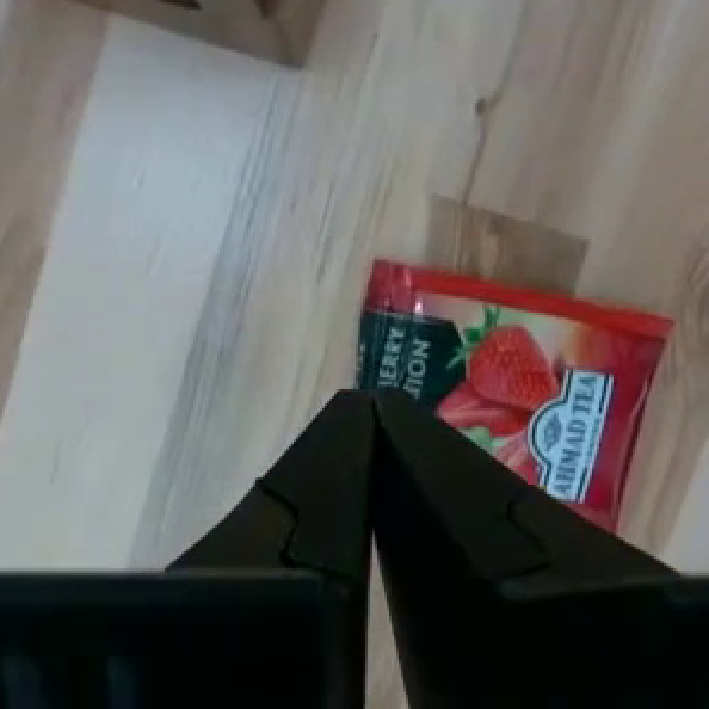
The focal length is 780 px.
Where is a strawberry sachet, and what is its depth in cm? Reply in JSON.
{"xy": [528, 364], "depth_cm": 19.0}
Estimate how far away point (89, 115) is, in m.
0.198
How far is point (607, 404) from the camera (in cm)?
18.9
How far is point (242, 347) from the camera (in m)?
0.200
